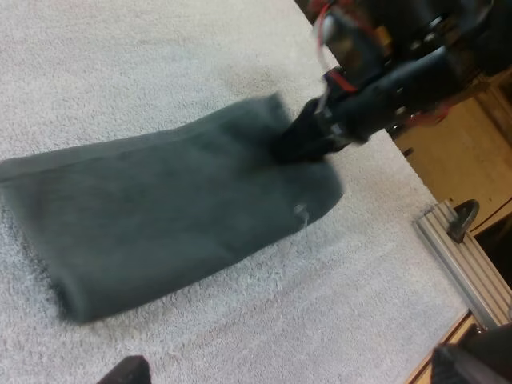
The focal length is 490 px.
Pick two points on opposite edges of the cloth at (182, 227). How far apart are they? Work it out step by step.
Real size ≈ 13.8 cm
Edges: (153, 133), (198, 279)
Size in the image = √((198 − 153)² + (279 − 133)²) = 153 px
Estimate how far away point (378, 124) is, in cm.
38.1
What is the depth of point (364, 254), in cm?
53.3
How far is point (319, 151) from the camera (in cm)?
45.2
